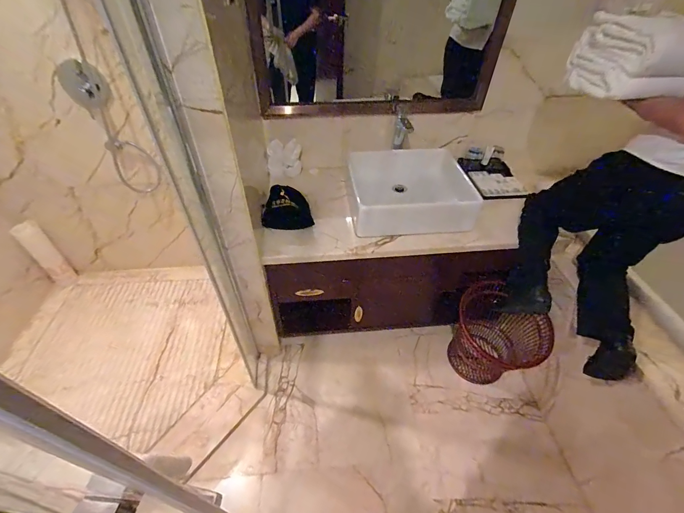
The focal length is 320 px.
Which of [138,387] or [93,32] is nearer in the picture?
[93,32]

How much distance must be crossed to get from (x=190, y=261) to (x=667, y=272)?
2.706 m

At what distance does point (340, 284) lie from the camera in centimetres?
143.4

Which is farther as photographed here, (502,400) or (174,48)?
(502,400)

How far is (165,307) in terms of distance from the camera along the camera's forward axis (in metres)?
1.904

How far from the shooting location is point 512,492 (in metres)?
1.240

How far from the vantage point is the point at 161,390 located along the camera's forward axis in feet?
5.000

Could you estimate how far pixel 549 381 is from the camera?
140.6 centimetres

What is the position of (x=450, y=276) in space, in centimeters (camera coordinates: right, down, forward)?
(50.2, 9.2, 148.5)

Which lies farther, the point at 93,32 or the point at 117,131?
the point at 117,131

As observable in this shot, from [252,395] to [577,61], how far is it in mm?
1763

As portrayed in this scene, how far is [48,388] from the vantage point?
158.6 cm

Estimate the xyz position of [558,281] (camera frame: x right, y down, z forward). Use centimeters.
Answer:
(89.1, 10.3, 131.7)

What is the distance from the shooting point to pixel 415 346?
1.665 m

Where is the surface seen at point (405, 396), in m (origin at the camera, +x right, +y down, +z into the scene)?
(0.291, 0.647, 1.477)

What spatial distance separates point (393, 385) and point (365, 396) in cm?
14.3

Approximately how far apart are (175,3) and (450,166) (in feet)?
3.727

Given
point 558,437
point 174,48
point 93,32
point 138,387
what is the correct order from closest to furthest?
1. point 174,48
2. point 93,32
3. point 558,437
4. point 138,387

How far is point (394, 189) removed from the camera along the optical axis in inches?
56.11

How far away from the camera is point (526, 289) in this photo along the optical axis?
1.339 metres

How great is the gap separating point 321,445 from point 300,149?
52.66 inches

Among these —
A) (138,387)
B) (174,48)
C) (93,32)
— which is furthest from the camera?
(138,387)

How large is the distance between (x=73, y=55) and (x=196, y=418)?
1510 millimetres
